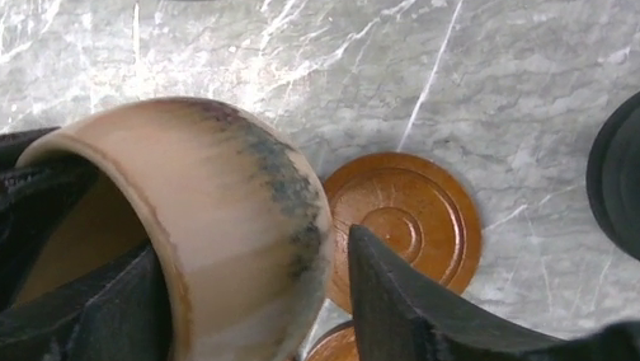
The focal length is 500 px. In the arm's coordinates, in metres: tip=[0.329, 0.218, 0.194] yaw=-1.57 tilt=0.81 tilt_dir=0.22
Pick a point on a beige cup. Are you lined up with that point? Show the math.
Beige cup: at (229, 202)
Going straight down, the gripper lands at: (264, 236)
Error right in the picture ≈ -0.003 m
Error up in the picture ≈ 0.013 m
Picture right, in the arm's axes = (cos(yaw), sin(yaw)) = (cos(-1.57), sin(-1.57)) = (0.001, -1.000)
Picture up, in the arm's axes = (-sin(yaw), cos(yaw)) = (1.000, 0.001)
Move = error right × picture right + error up × picture up = -0.003 × (0.001, -1.000) + 0.013 × (1.000, 0.001) = (0.013, 0.003) m
Target = tip + move = (0.329, 0.218) + (0.013, 0.003) = (0.342, 0.221) m
Distance to move = √(0.013² + 0.003²) = 0.013 m
Lined up (within 0.02 m)? 0.013 < 0.02, so yes
